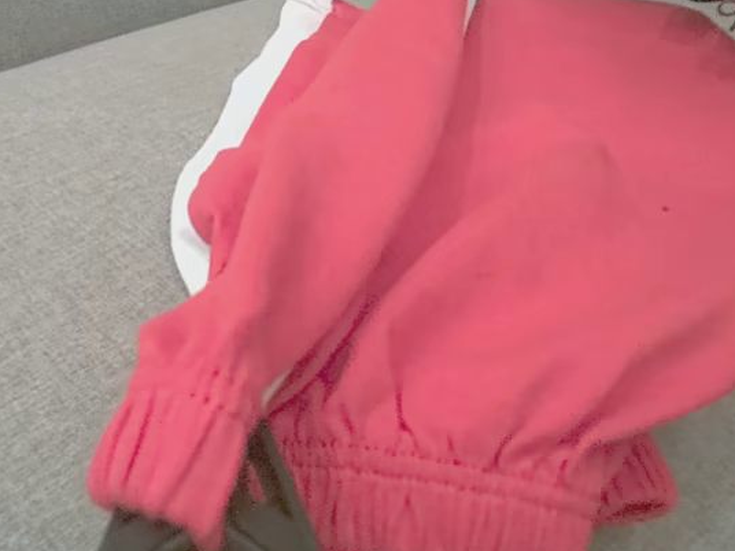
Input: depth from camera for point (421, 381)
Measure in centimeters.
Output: about 13.0 cm
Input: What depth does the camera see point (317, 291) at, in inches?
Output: about 5.0 in
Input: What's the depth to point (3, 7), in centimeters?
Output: about 36.8 cm
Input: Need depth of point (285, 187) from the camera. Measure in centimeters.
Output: about 13.8 cm
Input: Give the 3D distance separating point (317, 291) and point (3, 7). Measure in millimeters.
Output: about 350 mm
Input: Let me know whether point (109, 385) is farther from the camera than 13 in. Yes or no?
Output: no
